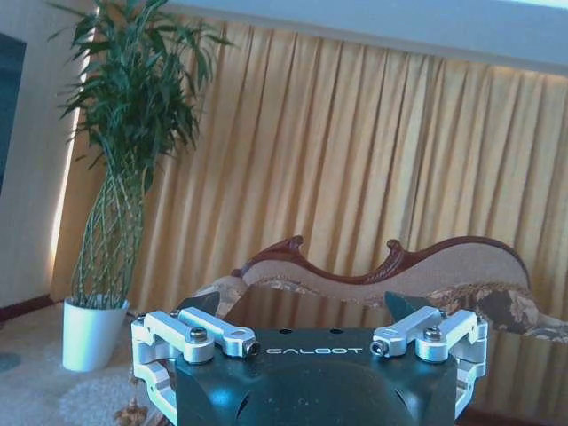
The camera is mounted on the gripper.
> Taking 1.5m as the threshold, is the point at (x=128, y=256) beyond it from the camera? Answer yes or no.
Yes.
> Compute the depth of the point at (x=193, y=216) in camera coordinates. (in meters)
2.59m.
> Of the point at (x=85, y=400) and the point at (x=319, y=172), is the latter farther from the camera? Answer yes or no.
Yes.
